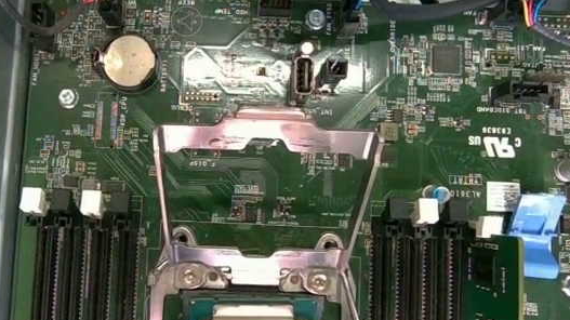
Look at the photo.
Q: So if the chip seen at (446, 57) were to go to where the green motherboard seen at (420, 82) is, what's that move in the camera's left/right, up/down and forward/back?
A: 10 mm left / 10 mm down / 0 mm back
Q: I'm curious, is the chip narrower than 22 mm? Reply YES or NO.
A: YES
